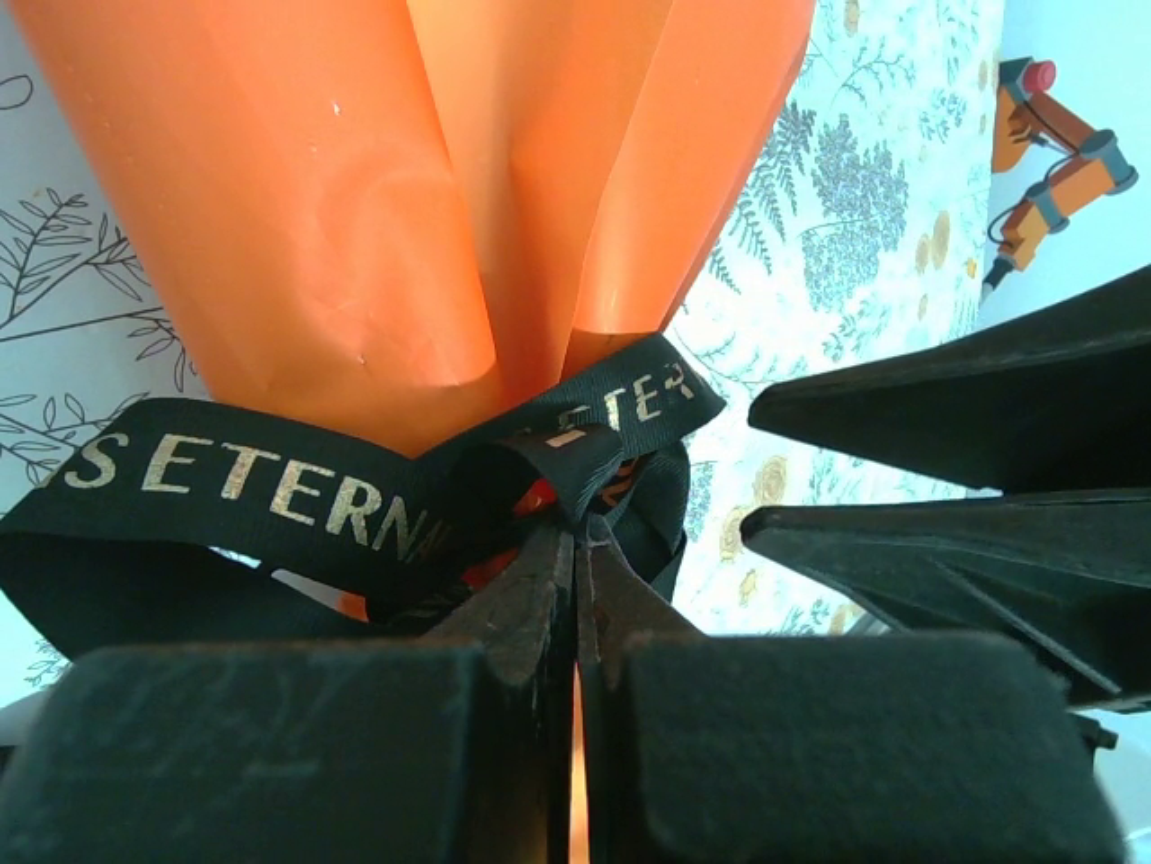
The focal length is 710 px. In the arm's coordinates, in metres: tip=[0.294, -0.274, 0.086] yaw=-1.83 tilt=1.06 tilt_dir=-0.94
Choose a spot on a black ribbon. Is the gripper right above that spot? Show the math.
Black ribbon: pixel (270, 486)
Spot straight below the gripper: (380, 478)
Error right in the picture ≈ -0.061 m
Error up in the picture ≈ 0.016 m
Picture right, in the arm's axes = (cos(yaw), sin(yaw)) = (cos(-1.83), sin(-1.83)) = (-0.256, -0.967)
Picture up, in the arm's axes = (-sin(yaw), cos(yaw)) = (0.967, -0.256)
Move = error right × picture right + error up × picture up = -0.061 × (-0.256, -0.967) + 0.016 × (0.967, -0.256) = (0.031, 0.055) m
Target = tip + move = (0.294, -0.274) + (0.031, 0.055) = (0.325, -0.219) m
Length of the move = √(0.031² + 0.055²) = 0.063 m
Lined up (within 0.02 m)? 0.063 ≥ 0.02, so no
